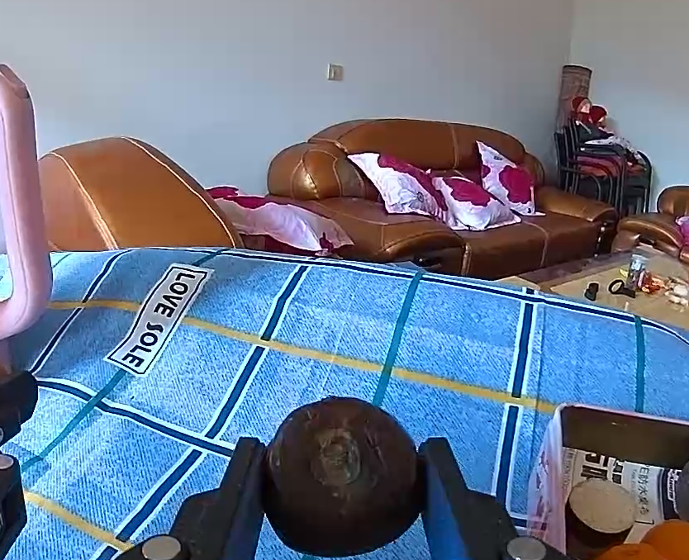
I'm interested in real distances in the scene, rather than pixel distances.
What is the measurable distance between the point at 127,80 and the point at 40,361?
2.059 m

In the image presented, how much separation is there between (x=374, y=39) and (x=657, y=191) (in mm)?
2597

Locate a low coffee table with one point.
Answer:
(683, 316)

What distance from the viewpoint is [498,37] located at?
333.7 centimetres

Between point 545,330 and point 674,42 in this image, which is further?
point 674,42

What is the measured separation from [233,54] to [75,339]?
7.434 feet

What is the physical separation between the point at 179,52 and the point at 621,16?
3.669 metres

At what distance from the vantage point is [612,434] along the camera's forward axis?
0.760 feet

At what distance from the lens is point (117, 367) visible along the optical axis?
29.6 cm

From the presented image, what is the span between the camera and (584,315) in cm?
30.7

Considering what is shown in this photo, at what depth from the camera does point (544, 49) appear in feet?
12.138

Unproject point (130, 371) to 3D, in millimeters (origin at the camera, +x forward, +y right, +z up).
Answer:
(296, -135, -56)

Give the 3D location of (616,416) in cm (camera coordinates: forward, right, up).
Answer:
(22.7, 14.0, -6.8)

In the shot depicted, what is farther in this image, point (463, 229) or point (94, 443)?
point (463, 229)

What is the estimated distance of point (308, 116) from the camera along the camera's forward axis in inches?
102.62

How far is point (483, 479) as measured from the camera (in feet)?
0.792

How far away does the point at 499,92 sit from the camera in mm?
3466

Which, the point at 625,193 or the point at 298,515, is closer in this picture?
the point at 298,515
